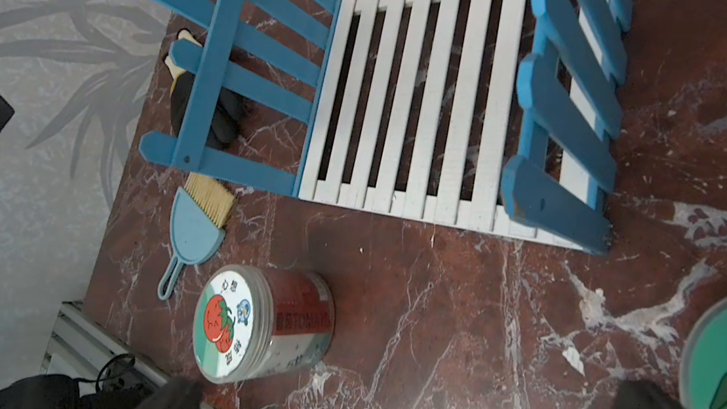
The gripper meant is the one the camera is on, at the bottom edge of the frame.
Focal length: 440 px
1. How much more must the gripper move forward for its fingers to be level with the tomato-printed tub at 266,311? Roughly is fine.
~19 cm.
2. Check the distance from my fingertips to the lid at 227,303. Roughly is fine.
~31 cm.
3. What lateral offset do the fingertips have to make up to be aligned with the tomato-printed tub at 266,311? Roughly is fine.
Left 11 cm.
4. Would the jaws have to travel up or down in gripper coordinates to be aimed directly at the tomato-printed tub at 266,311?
Down.
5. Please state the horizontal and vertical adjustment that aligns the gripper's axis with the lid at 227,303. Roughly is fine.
Left 15 cm, down 18 cm.
